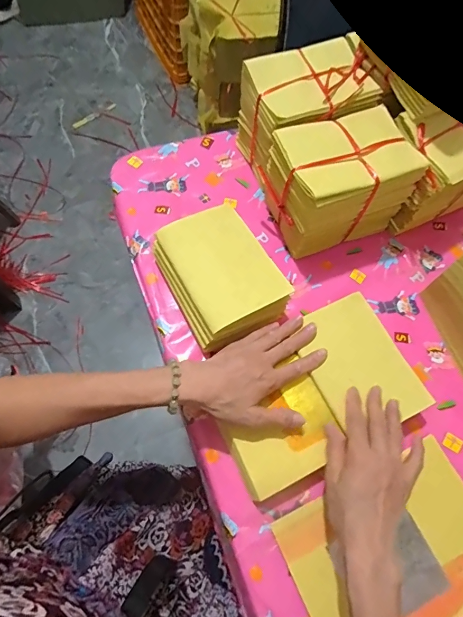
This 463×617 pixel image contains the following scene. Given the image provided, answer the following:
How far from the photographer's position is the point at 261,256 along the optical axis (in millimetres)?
475

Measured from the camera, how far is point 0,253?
1.32m

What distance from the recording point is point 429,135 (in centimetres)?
48.6

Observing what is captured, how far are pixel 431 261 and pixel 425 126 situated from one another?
0.635 feet

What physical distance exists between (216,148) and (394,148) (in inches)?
11.21

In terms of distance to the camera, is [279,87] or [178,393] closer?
[178,393]

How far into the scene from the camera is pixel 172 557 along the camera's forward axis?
50.9 cm

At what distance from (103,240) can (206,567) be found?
111.0 cm

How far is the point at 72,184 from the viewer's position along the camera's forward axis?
145.1cm

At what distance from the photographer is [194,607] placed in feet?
1.62

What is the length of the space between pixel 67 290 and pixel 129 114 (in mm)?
851

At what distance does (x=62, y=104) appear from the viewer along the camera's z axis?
1577 millimetres

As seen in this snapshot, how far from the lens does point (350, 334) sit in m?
0.47

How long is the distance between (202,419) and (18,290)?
112.4 centimetres

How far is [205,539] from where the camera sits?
0.55 m

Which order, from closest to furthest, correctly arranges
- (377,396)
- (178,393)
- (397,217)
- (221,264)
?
(178,393) < (377,396) < (221,264) < (397,217)

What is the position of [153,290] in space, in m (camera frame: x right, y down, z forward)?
(-0.111, -0.025, 0.519)

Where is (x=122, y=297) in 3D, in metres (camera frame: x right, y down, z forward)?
(-0.383, -0.038, 1.285)

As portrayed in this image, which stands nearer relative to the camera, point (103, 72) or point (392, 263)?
point (392, 263)

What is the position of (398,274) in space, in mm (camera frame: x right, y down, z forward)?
(252, -51, 553)

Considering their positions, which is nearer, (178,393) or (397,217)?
(178,393)

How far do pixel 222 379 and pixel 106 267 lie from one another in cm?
104.9

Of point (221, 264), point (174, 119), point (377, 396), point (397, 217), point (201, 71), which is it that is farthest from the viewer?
point (174, 119)
